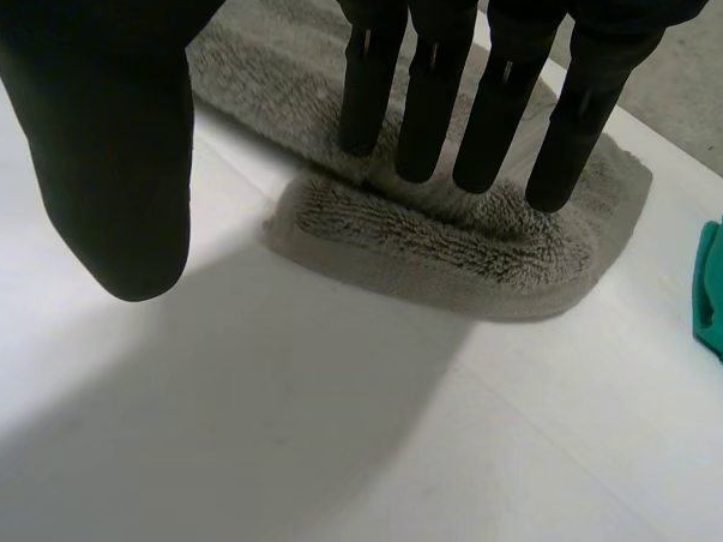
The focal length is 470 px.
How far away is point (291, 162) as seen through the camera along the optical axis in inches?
7.80

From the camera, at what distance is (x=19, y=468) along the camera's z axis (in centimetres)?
10.2

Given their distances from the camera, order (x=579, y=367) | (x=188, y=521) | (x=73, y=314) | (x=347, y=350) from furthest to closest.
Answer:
1. (x=579, y=367)
2. (x=347, y=350)
3. (x=73, y=314)
4. (x=188, y=521)

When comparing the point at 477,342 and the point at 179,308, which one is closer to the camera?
the point at 179,308

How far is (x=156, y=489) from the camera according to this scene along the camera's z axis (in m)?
0.11

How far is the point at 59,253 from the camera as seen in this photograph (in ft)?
0.45

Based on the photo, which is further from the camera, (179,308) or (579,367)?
(579,367)

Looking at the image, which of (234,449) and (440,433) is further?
(440,433)

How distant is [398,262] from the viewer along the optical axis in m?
0.18

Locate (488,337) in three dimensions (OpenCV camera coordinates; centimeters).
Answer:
(4.9, 2.6, 18.2)

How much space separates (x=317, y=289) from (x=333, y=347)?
2.3cm

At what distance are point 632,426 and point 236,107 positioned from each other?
206mm

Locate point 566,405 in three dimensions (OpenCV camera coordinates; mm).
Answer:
(76, 50, 175)

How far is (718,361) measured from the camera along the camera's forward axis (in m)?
0.24

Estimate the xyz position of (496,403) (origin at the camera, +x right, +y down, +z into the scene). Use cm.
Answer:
(4.7, 4.6, 16.3)

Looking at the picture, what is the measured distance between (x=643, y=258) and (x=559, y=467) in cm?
18.3

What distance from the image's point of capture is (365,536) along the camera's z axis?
0.12 metres

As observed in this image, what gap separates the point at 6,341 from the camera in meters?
0.12

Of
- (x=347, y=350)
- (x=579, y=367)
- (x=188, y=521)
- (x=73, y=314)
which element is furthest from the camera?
(x=579, y=367)

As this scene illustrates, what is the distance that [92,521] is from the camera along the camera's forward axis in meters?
0.10

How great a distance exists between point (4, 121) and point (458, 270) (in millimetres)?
172

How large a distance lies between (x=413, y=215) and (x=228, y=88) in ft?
0.31

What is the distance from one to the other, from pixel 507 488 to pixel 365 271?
8.5 cm
